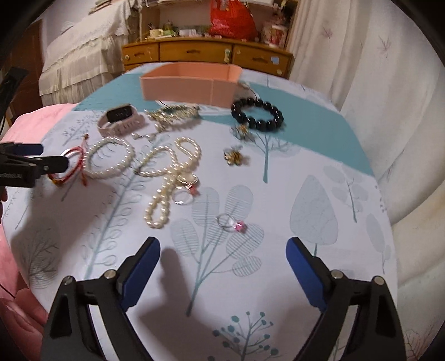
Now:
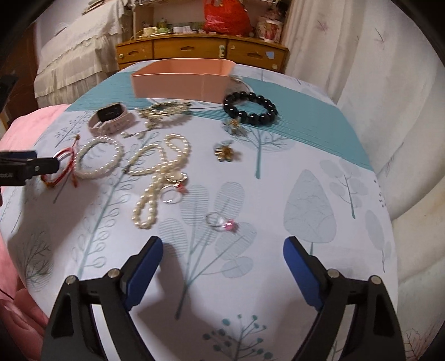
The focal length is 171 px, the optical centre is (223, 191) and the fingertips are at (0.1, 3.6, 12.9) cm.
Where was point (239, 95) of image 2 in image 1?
[247, 101]
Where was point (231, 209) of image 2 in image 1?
[240, 211]
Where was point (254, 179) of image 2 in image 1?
[262, 183]
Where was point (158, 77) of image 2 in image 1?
[167, 80]
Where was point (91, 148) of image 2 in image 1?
[101, 148]
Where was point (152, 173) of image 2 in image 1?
[163, 174]
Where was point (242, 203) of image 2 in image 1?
[250, 205]
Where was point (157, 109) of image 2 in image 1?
[167, 112]
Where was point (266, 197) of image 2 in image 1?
[273, 200]
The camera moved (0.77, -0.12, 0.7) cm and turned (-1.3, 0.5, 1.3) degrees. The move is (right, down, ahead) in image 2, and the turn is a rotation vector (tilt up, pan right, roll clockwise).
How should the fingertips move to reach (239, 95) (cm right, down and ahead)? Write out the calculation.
Same point in image 1: (247, 101)
Lens distortion: too large to triangulate
Estimated depth ≈ 25.2 cm
Right of the camera ≈ 2.7 cm
Down from the camera ≈ -16.1 cm
From the fingertips = (right, down, depth) - fingertips = (2.7, -16.1, 25.2) - (0.1, 3.6, 12.9) = (2.6, -19.7, 12.3) cm
If I closed now, would that point be between the fingertips? no
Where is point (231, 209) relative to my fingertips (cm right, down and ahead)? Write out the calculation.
Same point in image 1: (240, 211)
Lens distortion: small
With the camera's turn undone = (240, 211) rotated by (1.3, -0.5, -1.3) degrees = (239, 207)
Disparity in x = 239 - 231 = 8 px, too small to triangulate
Estimated depth ≈ 14.2 cm
Right of the camera = (x - centre x) · depth / focal length = (231 - 223) · 14.2 / 171 = 0.7 cm
Down from the camera = (y - centre y) · depth / focal length = (209 - 191) · 14.2 / 171 = 1.5 cm
From the fingertips = (right, down, depth) - fingertips = (0.7, 1.5, 14.2) - (0.1, 3.6, 12.9) = (0.6, -2.1, 1.3) cm
If I closed now, would that point be between the fingertips? no
